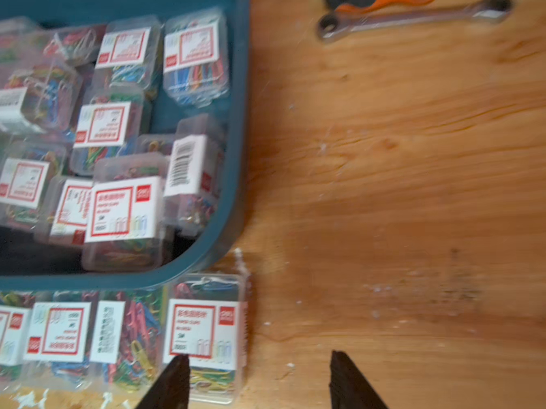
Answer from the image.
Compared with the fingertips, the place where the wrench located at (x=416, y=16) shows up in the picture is higher.
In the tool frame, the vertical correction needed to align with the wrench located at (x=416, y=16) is 122 mm up.
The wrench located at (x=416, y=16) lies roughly 258 mm from the fingertips.
